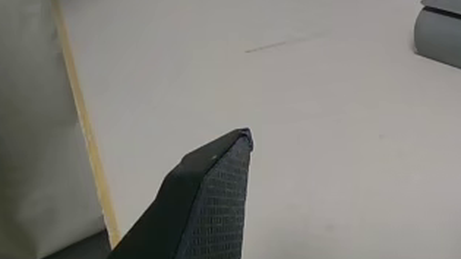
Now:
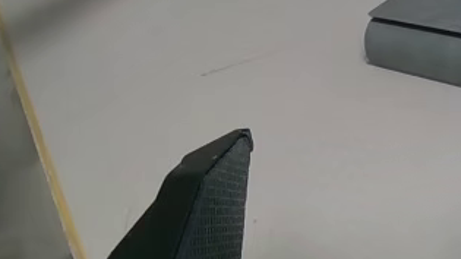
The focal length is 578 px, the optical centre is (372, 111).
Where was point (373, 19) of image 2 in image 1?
[425, 8]
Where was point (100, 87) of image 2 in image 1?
[143, 55]
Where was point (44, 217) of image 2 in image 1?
[79, 178]
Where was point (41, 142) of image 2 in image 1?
[83, 107]
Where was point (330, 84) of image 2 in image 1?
[375, 71]
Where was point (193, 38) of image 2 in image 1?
[239, 14]
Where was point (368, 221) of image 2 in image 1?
[406, 217]
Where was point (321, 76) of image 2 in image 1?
[366, 63]
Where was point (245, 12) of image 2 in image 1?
out of view
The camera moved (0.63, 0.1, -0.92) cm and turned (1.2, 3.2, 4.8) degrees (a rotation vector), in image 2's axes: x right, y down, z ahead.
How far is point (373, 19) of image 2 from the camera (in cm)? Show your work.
Same point in image 1: (425, 8)
Lens distortion: small
Corrected for the turn = (425, 8) rotated by (-1.2, -3.2, -4.8) degrees = (384, 18)
Shift in x = 384 - 373 = 11 px
Pixels from centre = 384 - 372 = 12 px
Depth = (focal length * move right - pixels from centre * move ahead) / shift = (578 * 0.63 - 12 * (-0.92)) / 11 = (364.14 - (-11.04)) / 11 = 375.18 / 11 = 34.1 cm
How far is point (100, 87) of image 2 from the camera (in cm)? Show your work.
Same point in image 1: (143, 55)
Lens distortion: small
Corrected for the turn = (143, 55) rotated by (-1.2, -3.2, -4.8) degrees = (102, 87)
Shift in x = 102 - 100 = 2 px, too small to triangulate
Depth by eye ~ 37.2 cm
